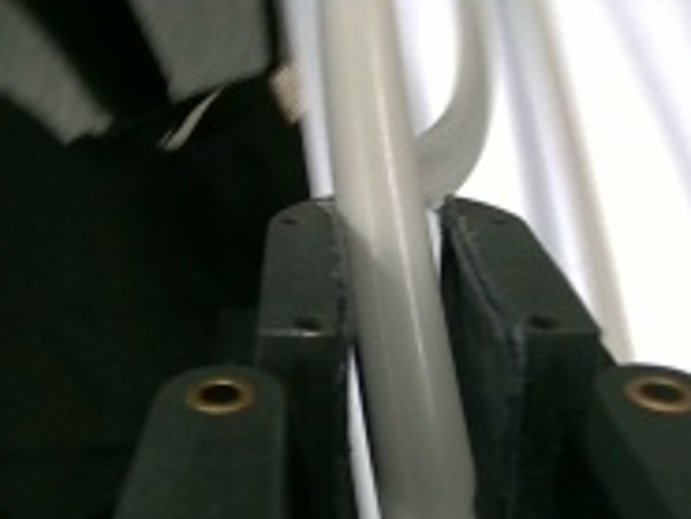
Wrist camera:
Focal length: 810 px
Of the two, pixel 166,233 and pixel 603,5, the one nearest the camera is pixel 603,5.
Measured from the camera, pixel 420,322 is 9.6 centimeters away.
Of pixel 181,9 and pixel 61,199, the one with the larger depth is pixel 181,9.
